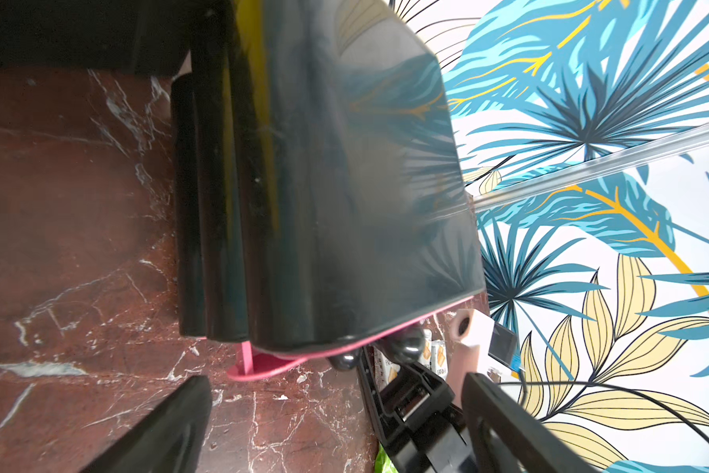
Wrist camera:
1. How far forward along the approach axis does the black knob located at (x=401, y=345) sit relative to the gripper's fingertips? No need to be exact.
6 cm ahead.
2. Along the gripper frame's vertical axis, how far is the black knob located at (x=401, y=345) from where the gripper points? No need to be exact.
It's 5 cm down.
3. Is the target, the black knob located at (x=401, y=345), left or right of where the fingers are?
Hmm, right.
